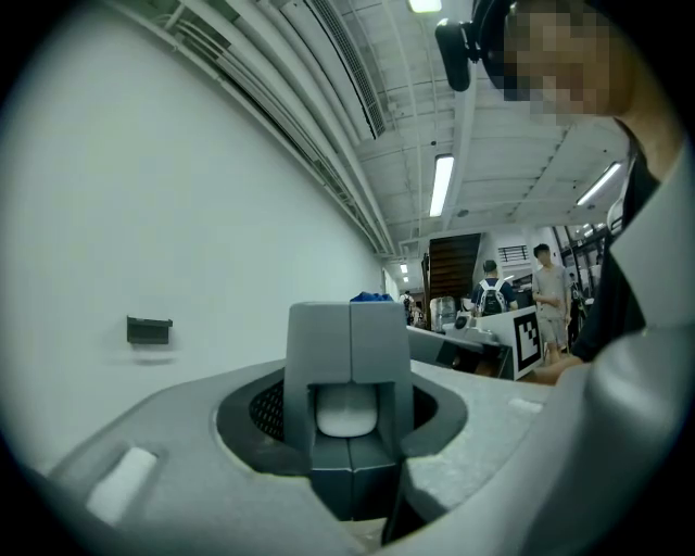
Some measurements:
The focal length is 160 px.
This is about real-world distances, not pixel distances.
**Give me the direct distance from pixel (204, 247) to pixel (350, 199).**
1.92 m

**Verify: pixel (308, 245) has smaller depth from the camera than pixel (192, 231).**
no

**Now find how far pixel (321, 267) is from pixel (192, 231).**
1.19 m

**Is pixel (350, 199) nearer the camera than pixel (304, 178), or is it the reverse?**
pixel (304, 178)

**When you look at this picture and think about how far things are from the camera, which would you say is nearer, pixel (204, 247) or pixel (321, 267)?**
pixel (204, 247)

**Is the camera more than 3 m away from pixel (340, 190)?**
no

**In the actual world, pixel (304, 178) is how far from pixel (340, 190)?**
0.62 m

